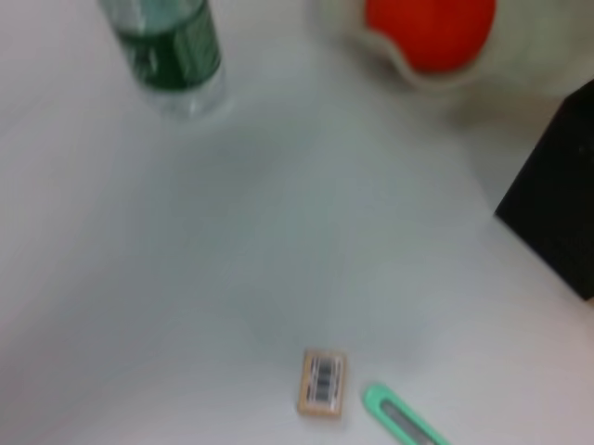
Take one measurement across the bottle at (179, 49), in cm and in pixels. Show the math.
True span ≈ 5.4 cm
Edge pixels: (128, 62), (217, 41)
Apparent span = √((217 - 128)² + (62 - 41)²) = 91 px
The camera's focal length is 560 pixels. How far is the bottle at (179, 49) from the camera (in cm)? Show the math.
Depth = focal length · true span / apparent span = 560 · 5.4 / 91 = 33.2 cm
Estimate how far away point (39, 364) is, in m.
0.309
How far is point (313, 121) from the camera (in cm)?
37.6
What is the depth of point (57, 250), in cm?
34.0
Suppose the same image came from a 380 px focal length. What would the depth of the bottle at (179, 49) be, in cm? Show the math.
Depth = focal length · true span / apparent span = 380 · 5.4 / 91 = 22.5 cm
